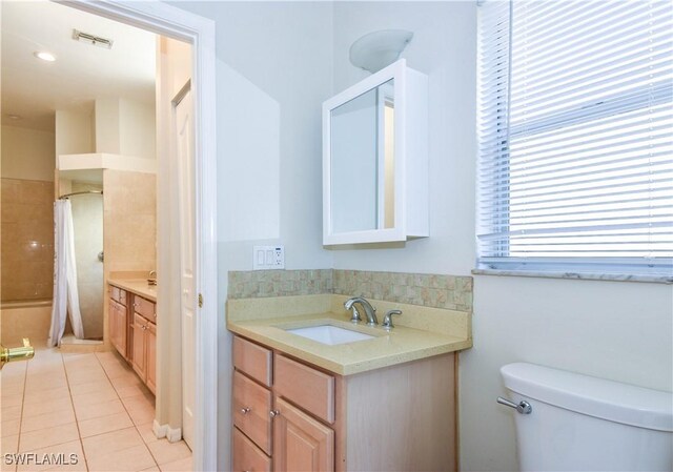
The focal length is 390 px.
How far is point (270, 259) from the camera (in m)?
1.829
